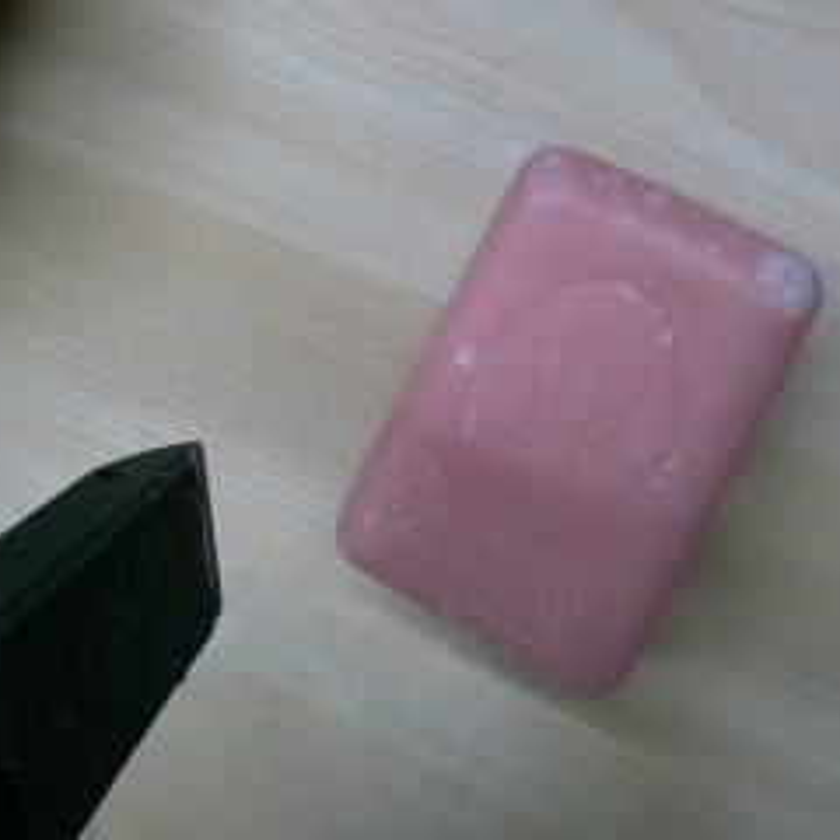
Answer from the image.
Side to side, the width of the pink soap bar at pixel (x=593, y=386) is about 5.0 centimeters.
The scene depth at the pink soap bar at pixel (x=593, y=386) is 11.4 centimeters.
The physical length of the pink soap bar at pixel (x=593, y=386) comes to roughly 7.3 centimeters.
